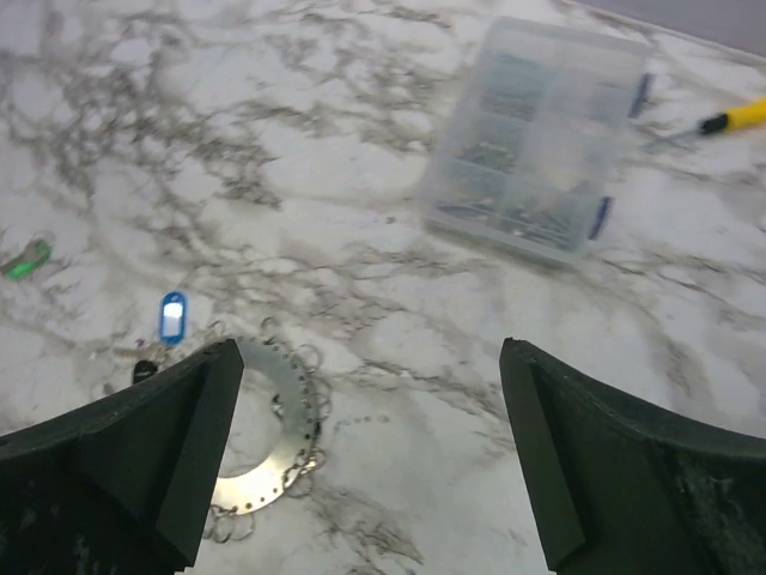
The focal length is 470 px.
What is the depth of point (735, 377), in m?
0.328
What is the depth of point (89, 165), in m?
0.485
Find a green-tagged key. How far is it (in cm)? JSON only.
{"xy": [36, 254], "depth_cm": 45.8}
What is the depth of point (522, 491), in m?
0.326
